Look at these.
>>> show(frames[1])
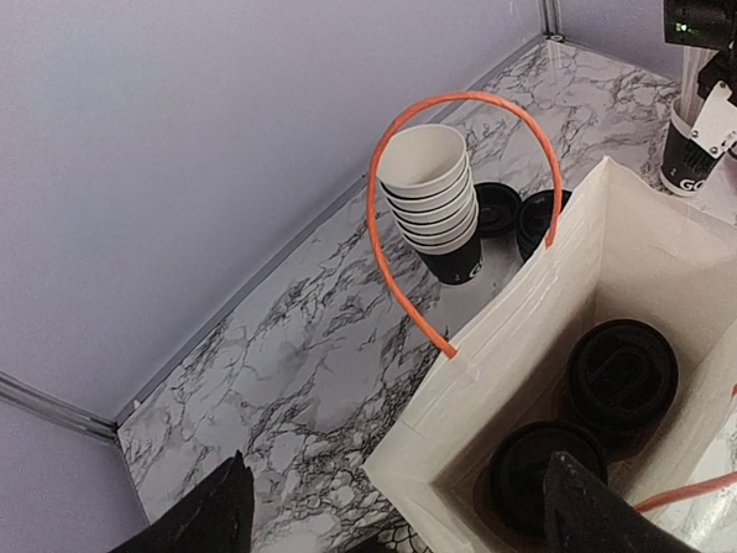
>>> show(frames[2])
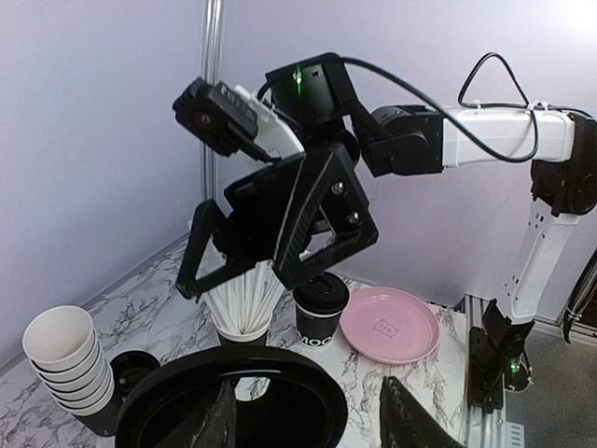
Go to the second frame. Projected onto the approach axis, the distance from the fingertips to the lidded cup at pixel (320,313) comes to 12.1 inches.
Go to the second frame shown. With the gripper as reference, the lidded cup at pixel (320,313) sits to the right.
